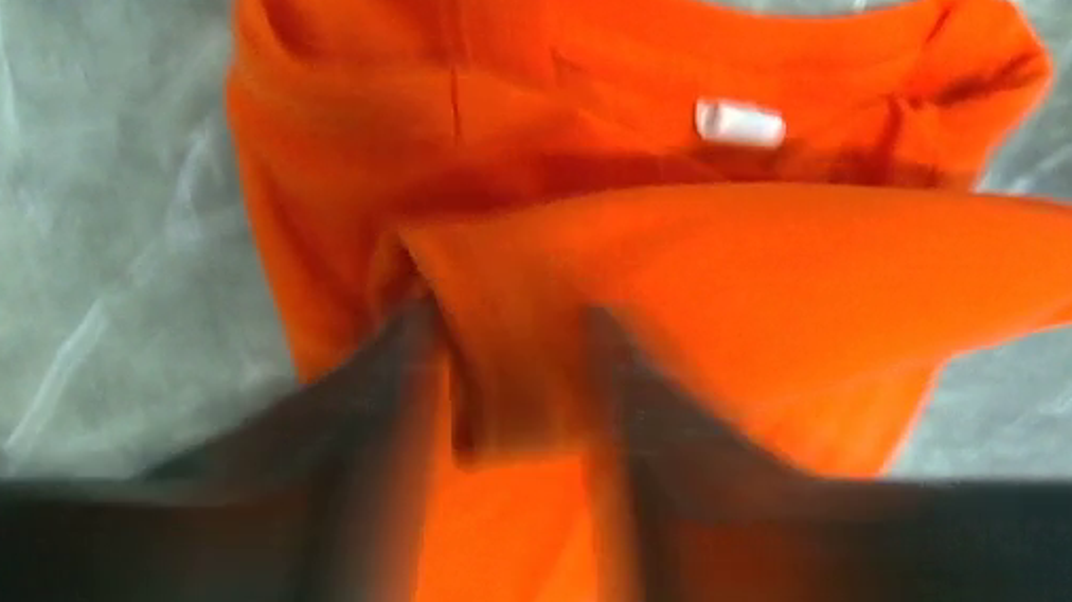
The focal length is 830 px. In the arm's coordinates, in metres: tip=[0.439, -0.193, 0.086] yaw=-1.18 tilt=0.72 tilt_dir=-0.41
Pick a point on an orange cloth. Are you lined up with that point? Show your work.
Orange cloth: pixel (462, 92)
Where the gripper would land if it went straight down: (398, 222)
Gap right in the image: about 0.019 m
Gap up in the image: about 0.027 m
Image right, in the arm's axes = (cos(yaw), sin(yaw)) = (cos(-1.18), sin(-1.18)) = (0.381, -0.925)
Image up, in the arm's axes = (-sin(yaw), cos(yaw)) = (0.925, 0.381)
Move = gap right * image right + gap up * image up = 0.019 * (0.381, -0.925) + 0.027 * (0.925, 0.381) = (0.032, -0.007) m
Goal = tip + move = (0.439, -0.193) + (0.032, -0.007) = (0.471, -0.200) m
Length of the move = sqrt(0.032^2 + (-0.007)^2) = 0.033 m
Lined up (within 0.02 m)? 0.033 >= 0.02, so no
